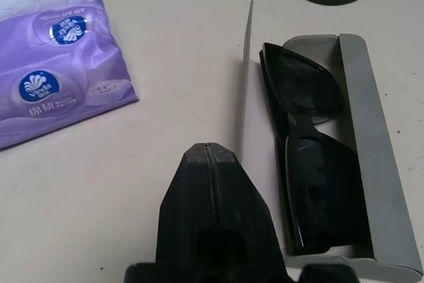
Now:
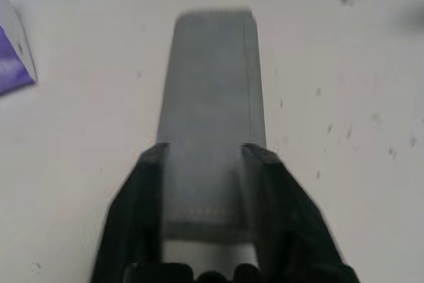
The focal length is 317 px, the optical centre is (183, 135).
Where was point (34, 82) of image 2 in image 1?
[137, 100]
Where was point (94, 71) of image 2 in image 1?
[194, 89]
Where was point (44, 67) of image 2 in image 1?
[144, 85]
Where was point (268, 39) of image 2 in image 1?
[370, 60]
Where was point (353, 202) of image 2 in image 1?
out of view
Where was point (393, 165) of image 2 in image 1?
out of view
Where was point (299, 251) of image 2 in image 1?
on the gripper
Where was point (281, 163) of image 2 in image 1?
on the gripper
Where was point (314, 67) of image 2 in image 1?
out of view
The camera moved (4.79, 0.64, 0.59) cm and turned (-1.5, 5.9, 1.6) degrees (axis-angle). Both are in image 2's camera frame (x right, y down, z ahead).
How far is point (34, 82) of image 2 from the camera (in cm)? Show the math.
In image 1: (137, 100)
Lens distortion: small
With the camera's turn undone = (137, 100) rotated by (1.5, -5.9, -1.6) degrees = (102, 93)
Parallax in x = 102 - 34 = 68 px
Pixels from centre = 102 - 183 = -81 px
Depth = (focal length * move right - pixels from centre * move ahead) / parallax = (317 * 4.79 - (-81) * 0.59) / 68 = (1518.43 - (-47.79)) / 68 = 1566.22 / 68 = 23.0 cm
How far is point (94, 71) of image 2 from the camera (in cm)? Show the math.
In image 1: (194, 89)
Lens distortion: small
With the camera's turn undone = (194, 89) rotated by (1.5, -5.9, -1.6) degrees = (160, 81)
Parallax in x = 160 - 94 = 66 px
Pixels from centre = 160 - 183 = -23 px
Depth = (focal length * move right - pixels from centre * move ahead) / parallax = (317 * 4.79 - (-23) * 0.59) / 66 = (1518.43 - (-13.57)) / 66 = 1532 / 66 = 23.2 cm
